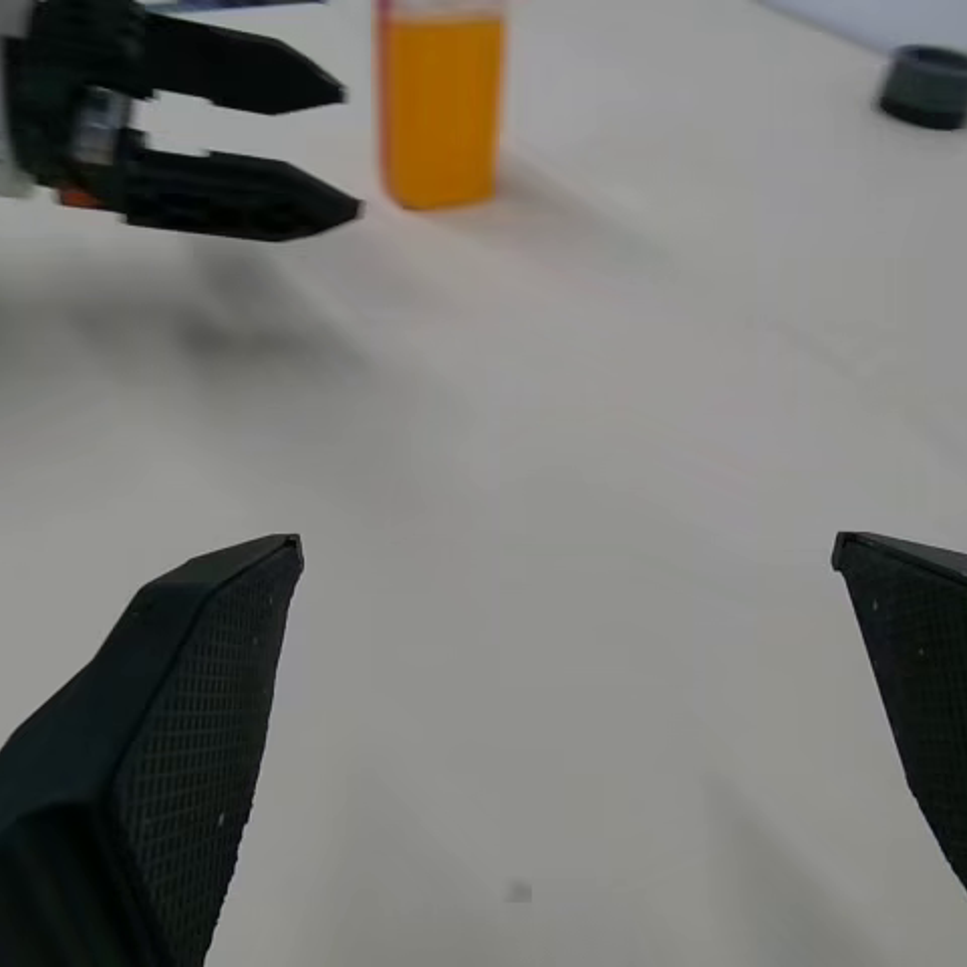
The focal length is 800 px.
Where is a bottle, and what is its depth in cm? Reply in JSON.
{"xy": [440, 71], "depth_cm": 36.3}
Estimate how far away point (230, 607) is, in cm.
7.9
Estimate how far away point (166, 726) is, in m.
0.06
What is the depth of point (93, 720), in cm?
6.2
